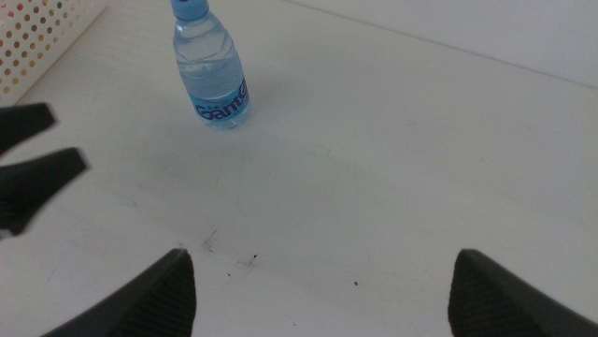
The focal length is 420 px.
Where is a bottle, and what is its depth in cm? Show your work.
Location: (212, 70)
Endpoints: (178, 70), (238, 53)
Span in pixels = √((238 - 178)² + (70 - 53)²) = 62 px
Physical span ≈ 6.3 cm
Distance = focal length × physical span / span in pixels = 420 × 6.3 / 62 = 42.7 cm
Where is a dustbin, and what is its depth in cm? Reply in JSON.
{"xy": [38, 37], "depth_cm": 53.3}
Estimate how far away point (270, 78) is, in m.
0.553
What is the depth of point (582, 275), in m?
0.403
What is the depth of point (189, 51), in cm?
40.9
